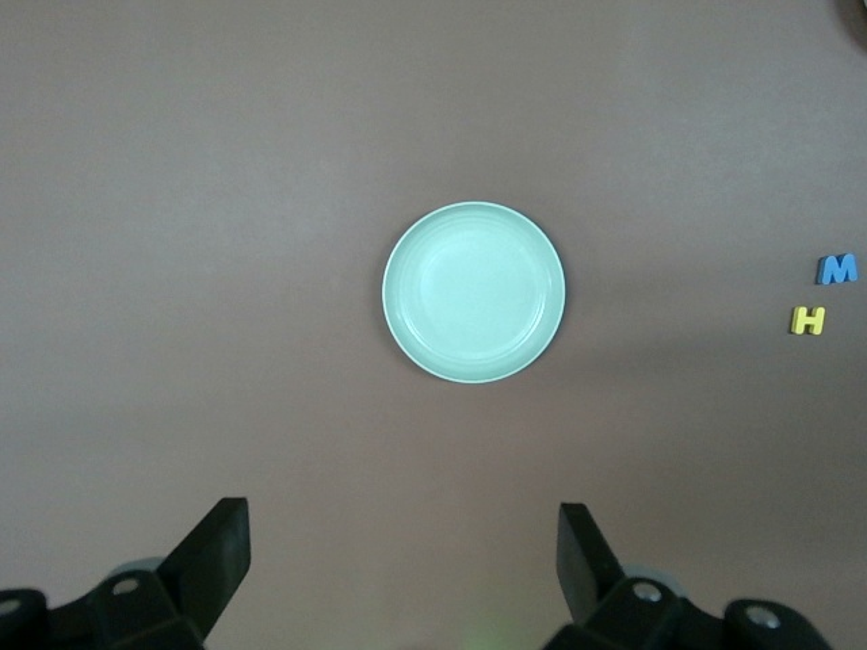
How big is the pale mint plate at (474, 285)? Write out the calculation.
Real size: about 20.0 cm
Edges: (382, 292), (564, 292)
Size in the image = 564 - 382 = 182 px
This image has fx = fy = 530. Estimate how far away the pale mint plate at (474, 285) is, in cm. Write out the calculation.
Depth = focal length * real size / size in the image = 530 * 20.0 / 182 = 58.2 cm
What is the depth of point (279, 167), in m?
0.58
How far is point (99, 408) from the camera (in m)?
0.63
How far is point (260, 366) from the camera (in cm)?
61.7
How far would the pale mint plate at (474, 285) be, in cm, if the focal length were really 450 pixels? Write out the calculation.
Depth = focal length * real size / size in the image = 450 * 20.0 / 182 = 49.5 cm
